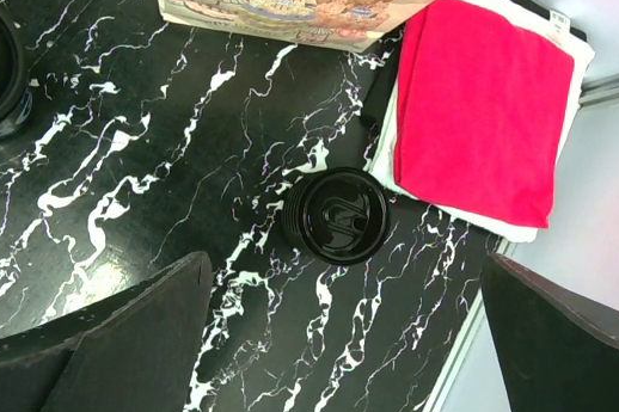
If a camera's view just spans the black lid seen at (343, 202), would the pink cloth seen at (484, 81) at that same distance fit inside it too?
No.
Could the robot's hand less easily wrap fully around the black lid than around the pink cloth seen at (484, 81)?
No.
